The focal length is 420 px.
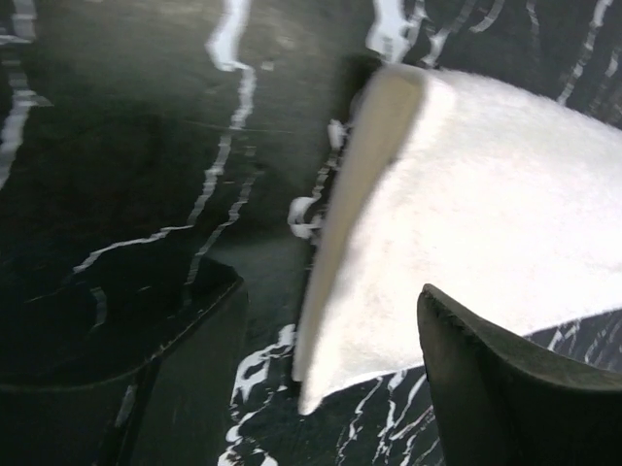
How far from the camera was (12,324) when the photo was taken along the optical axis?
0.117 meters

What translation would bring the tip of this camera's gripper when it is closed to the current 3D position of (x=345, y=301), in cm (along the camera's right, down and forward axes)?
(0.7, 0.7, 1.7)

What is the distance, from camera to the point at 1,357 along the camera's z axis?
0.119 meters

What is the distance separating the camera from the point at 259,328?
166mm

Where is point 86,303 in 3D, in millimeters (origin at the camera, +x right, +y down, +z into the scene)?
(-65, 21, 125)

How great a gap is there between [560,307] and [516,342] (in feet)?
0.878

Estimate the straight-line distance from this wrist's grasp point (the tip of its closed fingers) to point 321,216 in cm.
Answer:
2.8

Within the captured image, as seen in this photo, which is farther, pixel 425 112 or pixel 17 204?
pixel 425 112

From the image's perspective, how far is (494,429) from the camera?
7.3 centimetres

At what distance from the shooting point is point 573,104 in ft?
0.706

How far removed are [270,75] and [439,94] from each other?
0.053m

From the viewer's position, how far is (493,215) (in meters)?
0.204

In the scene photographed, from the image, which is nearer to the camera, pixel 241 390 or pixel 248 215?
pixel 248 215

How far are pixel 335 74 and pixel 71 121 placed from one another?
2.99 inches

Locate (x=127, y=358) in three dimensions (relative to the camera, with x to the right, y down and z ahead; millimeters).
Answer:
(-35, 24, 82)

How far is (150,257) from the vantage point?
129 millimetres

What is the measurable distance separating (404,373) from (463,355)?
0.166 m

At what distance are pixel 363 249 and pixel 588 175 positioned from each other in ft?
0.560

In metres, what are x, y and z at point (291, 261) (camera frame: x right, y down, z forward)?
(-0.007, 0.011, 0.160)

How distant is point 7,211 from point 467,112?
14.7 centimetres

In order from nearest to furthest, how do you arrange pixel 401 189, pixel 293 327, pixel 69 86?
pixel 69 86 → pixel 401 189 → pixel 293 327

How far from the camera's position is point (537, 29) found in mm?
174

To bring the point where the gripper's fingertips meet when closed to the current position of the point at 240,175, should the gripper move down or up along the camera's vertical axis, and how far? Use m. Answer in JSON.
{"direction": "up", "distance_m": 0.038}

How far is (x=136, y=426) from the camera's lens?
0.073m

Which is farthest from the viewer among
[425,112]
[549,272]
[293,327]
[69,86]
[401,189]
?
[549,272]

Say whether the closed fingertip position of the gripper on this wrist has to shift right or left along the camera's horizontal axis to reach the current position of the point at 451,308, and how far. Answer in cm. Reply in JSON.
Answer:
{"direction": "right", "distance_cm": 3.1}

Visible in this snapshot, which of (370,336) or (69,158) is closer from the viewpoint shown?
(69,158)
